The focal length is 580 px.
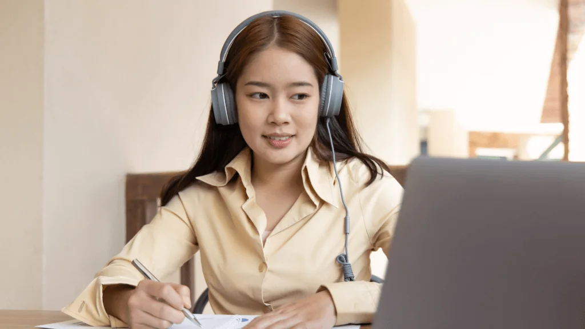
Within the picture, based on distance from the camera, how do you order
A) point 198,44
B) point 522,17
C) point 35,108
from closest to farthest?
point 35,108 → point 198,44 → point 522,17

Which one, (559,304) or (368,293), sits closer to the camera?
(559,304)

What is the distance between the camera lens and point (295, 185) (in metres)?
1.35

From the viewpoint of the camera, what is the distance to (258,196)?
133cm

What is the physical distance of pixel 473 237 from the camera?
459 millimetres

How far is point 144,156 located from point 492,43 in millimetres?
6288

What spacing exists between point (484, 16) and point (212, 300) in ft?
18.8

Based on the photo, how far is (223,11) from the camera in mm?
2812

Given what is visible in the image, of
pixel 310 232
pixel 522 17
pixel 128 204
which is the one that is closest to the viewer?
pixel 310 232

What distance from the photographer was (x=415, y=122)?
21.6ft

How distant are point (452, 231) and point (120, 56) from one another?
5.53ft

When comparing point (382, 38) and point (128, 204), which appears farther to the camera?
point (382, 38)

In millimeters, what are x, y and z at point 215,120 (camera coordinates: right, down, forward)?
(-186, -105, 1382)

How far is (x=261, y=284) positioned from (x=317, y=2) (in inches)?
180

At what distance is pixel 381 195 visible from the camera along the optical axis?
129 centimetres

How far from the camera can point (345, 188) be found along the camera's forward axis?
51.8 inches

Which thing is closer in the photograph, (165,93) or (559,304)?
(559,304)

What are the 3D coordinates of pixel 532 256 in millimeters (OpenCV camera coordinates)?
(188, 72, 452)

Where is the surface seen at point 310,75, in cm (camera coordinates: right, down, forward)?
(4, -20, 126)

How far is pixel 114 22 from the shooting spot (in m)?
1.89

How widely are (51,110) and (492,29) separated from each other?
20.2 feet

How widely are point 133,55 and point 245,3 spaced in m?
1.17

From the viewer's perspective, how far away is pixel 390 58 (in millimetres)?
5316
